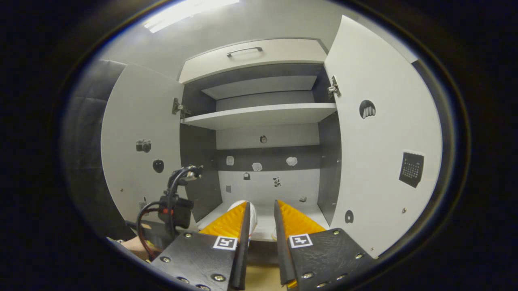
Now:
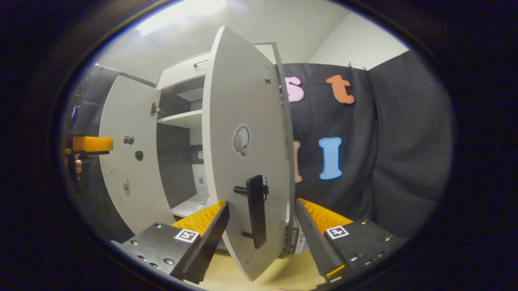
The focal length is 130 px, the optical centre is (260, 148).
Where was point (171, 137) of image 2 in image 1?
[196, 140]
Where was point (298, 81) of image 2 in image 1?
hidden
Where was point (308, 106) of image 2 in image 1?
hidden
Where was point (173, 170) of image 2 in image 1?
[199, 179]
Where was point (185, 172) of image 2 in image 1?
[211, 180]
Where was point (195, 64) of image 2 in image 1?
[229, 54]
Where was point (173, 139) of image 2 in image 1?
[199, 142]
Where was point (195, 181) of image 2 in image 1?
[222, 190]
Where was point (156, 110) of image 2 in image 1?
[179, 108]
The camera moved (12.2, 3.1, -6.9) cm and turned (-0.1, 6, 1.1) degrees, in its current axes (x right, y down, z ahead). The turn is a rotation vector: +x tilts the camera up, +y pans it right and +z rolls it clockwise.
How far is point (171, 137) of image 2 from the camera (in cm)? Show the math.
Same point in image 1: (196, 140)
Lens distortion: too large to triangulate
Depth by eye ≈ 53.3 cm
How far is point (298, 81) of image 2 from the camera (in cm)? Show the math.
Same point in image 1: hidden, so can't triangulate
Depth by eye ≈ 84.4 cm
